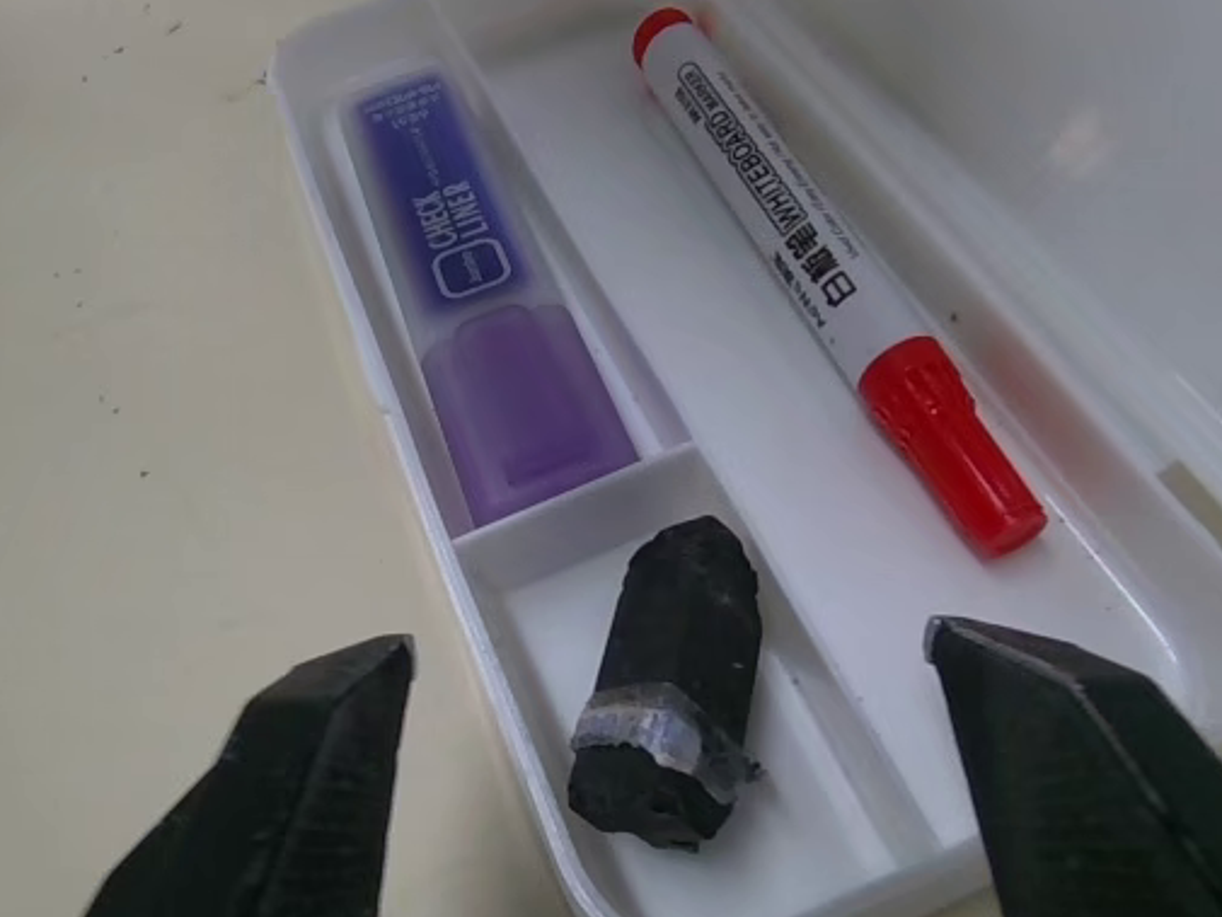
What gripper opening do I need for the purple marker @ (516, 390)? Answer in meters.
0.023 m
